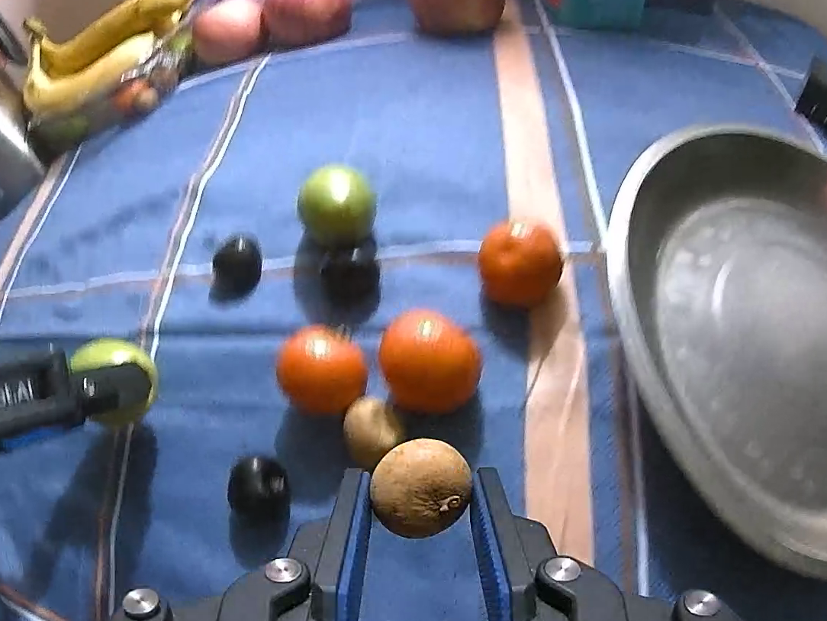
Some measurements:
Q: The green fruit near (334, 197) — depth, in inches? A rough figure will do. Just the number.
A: 8
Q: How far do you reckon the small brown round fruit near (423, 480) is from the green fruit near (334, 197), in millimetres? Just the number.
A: 135
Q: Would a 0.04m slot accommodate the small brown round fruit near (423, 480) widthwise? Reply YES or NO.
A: YES
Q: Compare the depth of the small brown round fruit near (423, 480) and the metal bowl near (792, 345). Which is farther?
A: metal bowl
